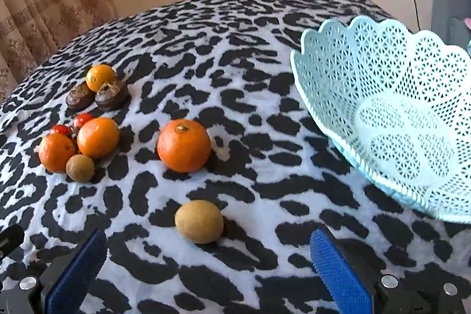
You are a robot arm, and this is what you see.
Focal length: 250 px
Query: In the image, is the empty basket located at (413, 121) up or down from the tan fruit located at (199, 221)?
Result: up
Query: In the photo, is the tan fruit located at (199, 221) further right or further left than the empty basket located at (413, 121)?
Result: left
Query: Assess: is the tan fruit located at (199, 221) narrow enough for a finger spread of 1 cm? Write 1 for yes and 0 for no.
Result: 0
